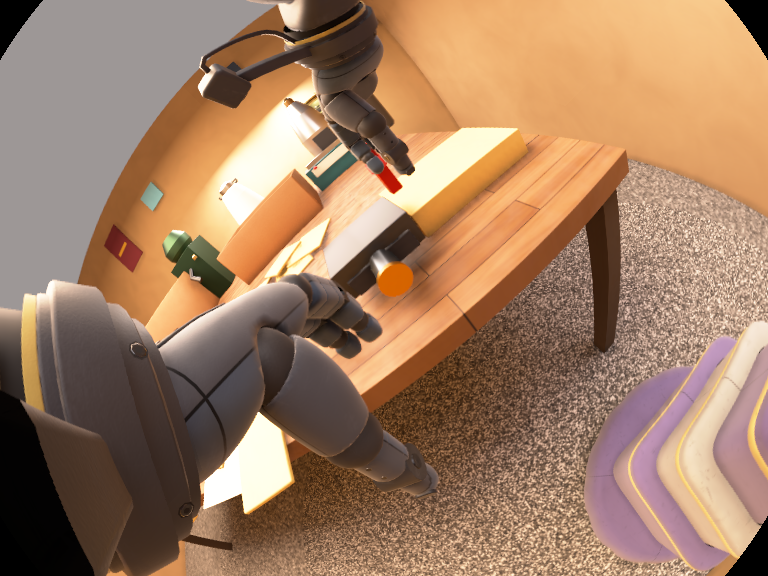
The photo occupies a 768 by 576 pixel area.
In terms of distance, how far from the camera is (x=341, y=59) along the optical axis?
0.413 ft

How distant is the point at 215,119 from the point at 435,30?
217.6 centimetres

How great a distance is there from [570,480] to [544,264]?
761 millimetres

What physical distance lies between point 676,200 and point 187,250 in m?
2.890

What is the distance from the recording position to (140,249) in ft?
7.196

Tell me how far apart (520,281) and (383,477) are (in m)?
0.337

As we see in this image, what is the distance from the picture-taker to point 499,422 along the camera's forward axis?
846mm

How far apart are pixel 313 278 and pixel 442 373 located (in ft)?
3.712

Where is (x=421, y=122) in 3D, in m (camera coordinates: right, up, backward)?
(0.406, 1.794, -2.520)

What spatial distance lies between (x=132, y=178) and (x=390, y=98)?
2917 millimetres

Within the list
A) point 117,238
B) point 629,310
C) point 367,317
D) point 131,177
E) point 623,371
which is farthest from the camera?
point 117,238

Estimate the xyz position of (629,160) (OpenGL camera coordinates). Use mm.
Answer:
(1519, 789, -1033)

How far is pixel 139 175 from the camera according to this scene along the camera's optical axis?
1.835 metres

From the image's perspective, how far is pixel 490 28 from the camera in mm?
1105

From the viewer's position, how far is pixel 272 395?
0.209 ft

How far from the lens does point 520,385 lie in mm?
884

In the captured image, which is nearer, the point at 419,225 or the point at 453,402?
the point at 419,225

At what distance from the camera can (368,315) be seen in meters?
0.177

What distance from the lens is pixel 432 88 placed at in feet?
7.679

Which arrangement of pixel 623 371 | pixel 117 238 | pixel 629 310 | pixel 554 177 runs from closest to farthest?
1. pixel 554 177
2. pixel 623 371
3. pixel 629 310
4. pixel 117 238

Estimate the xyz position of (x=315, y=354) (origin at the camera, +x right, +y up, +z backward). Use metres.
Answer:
(-0.020, -0.019, -0.074)

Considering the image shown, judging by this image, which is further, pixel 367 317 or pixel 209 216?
pixel 209 216

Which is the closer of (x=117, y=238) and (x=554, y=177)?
(x=554, y=177)
